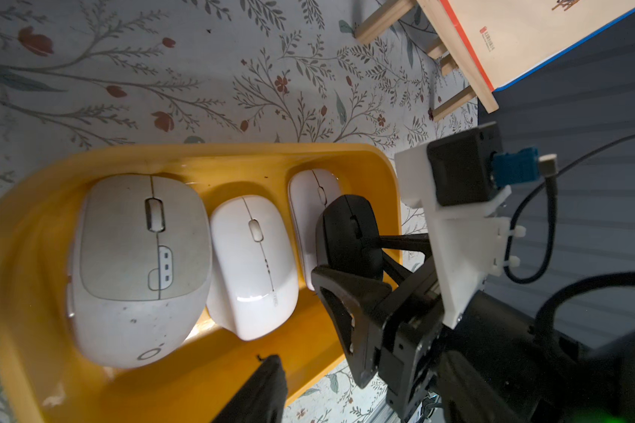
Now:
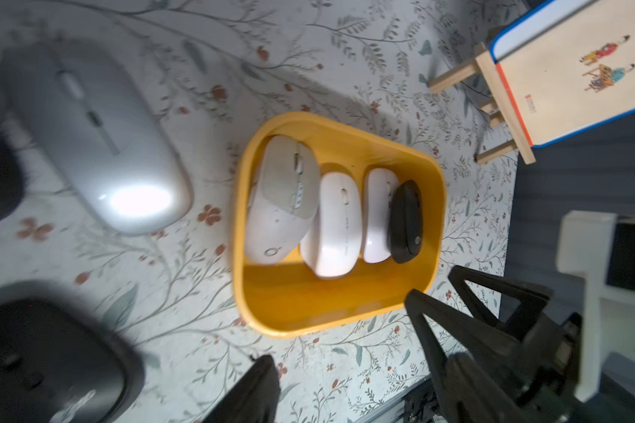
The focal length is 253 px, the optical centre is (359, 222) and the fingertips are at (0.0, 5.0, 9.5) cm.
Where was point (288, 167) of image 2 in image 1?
[133, 229]
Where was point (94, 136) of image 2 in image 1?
out of view
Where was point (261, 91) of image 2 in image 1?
[59, 110]
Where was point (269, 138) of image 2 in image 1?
[86, 187]
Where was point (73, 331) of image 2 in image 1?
out of view
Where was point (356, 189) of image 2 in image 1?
[275, 211]
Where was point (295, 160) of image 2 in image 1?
[146, 212]
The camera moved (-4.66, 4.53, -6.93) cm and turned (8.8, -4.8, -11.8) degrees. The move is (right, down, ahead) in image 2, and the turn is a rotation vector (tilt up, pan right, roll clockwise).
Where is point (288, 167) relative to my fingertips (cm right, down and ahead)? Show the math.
Same point in image 1: (133, 229)
Lens distortion: small
Without the rotation = (133, 229) rotated by (-8.8, 4.8, 11.8) degrees = (167, 225)
Shift in x = 167 - 288 = -121 px
Pixels from centre = 167 - 359 = -192 px
Depth = (focal length * move right - pixels from centre * move ahead) / shift = (253 * (-4.66) - (-192) * (-6.93)) / (-121) = (-1178.98 - 1330.56) / (-121) = -2509.54 / (-121) = 20.7 cm
Right of the camera ≈ -5.8 cm
Down from the camera ≈ -4.2 cm
Offset = (right, down, depth) - fingertips = (-5.8, -4.2, 20.7) - (0.0, 5.0, 9.5) = (-5.8, -9.2, 11.2) cm
Is that point where the fingertips would close? no
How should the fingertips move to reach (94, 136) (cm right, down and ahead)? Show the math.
Same point in image 1: out of view, so can't triangulate
Depth by eye ≈ 14.5 cm
Right of the camera ≈ -15.3 cm
Down from the camera ≈ -4.6 cm
Offset = (right, down, depth) - fingertips = (-15.3, -4.6, 14.5) - (0.0, 5.0, 9.5) = (-15.3, -9.6, 5.0) cm
Is that point where the fingertips would close? no
